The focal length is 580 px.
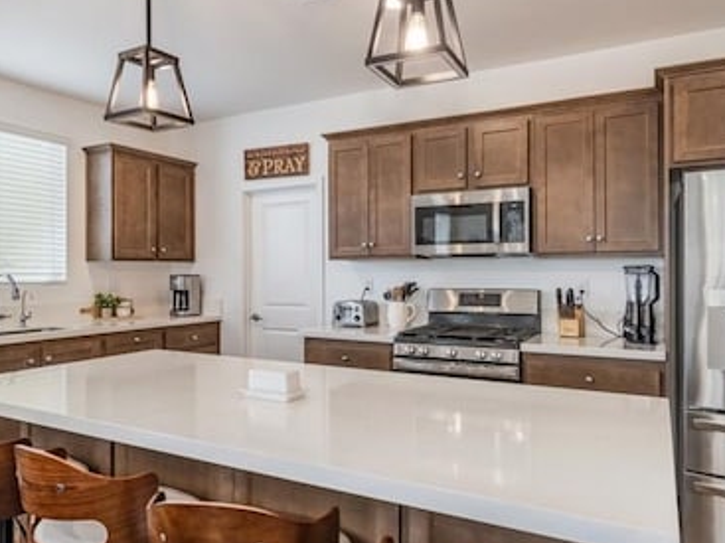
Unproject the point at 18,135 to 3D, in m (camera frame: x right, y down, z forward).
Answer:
(-2.57, -1.02, 4.38)

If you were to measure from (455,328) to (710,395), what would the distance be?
1.58 m

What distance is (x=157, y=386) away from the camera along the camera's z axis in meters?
2.12

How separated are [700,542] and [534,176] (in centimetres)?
218

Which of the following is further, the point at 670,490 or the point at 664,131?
the point at 664,131

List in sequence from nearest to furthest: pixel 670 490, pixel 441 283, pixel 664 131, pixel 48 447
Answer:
pixel 670 490 → pixel 48 447 → pixel 664 131 → pixel 441 283

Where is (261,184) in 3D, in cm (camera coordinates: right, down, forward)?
(-89, -77, 512)

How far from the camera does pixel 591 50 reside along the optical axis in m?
3.73

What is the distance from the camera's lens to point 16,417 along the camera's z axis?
1837 mm

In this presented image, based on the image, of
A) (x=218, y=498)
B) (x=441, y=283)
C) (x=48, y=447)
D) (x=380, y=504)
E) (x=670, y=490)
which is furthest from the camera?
(x=441, y=283)

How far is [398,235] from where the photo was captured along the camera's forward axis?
4107 mm

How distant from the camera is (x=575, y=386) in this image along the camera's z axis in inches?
125

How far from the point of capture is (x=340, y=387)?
2049 millimetres

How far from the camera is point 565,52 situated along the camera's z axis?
12.3ft

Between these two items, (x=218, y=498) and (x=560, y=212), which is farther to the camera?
(x=560, y=212)

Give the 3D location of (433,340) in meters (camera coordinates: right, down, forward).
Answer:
(0.45, 0.43, 3.58)

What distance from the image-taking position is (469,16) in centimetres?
324

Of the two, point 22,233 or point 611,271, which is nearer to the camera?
point 611,271

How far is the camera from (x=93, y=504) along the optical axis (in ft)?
4.77

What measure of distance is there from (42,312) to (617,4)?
4.44 meters

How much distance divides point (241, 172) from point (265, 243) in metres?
0.68

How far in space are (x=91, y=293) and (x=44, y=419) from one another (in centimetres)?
338
